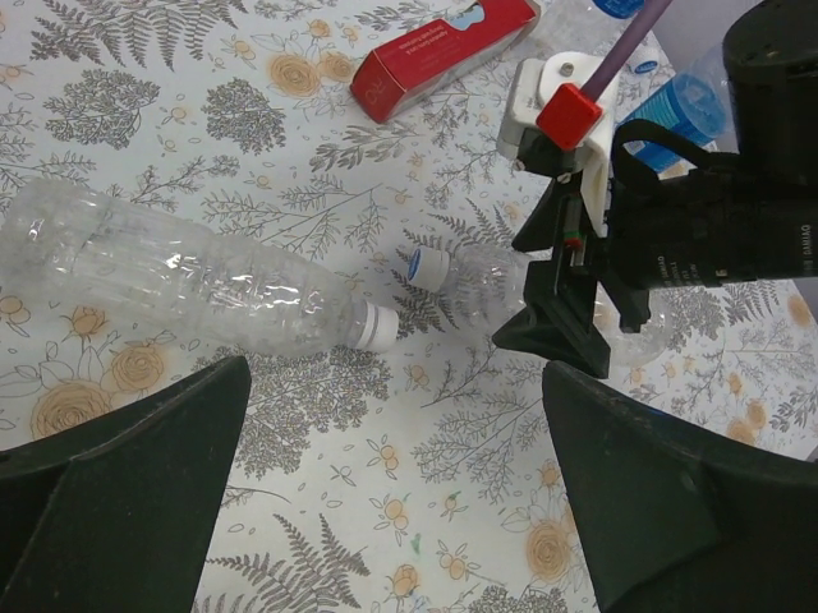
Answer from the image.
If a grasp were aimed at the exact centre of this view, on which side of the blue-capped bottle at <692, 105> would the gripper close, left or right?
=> left
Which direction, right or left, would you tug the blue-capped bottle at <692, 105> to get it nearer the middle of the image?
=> left
